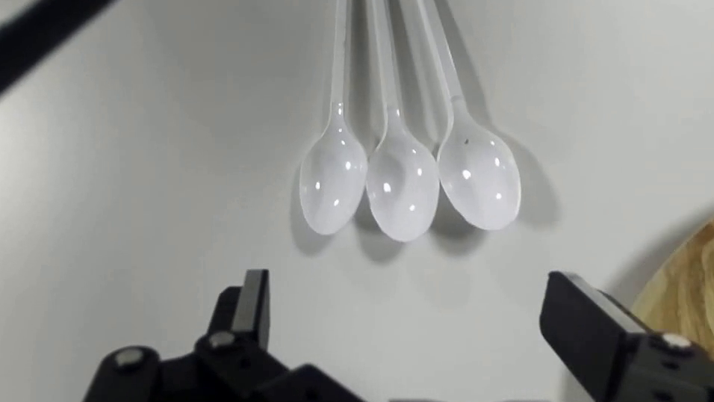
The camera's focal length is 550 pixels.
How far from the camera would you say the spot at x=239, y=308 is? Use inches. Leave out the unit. 5.1
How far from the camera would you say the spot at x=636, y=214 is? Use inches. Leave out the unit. 11.2
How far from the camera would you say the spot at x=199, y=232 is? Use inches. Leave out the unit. 12.2
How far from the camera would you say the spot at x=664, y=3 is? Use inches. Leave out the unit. 10.9
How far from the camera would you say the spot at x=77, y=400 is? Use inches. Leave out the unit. 13.0
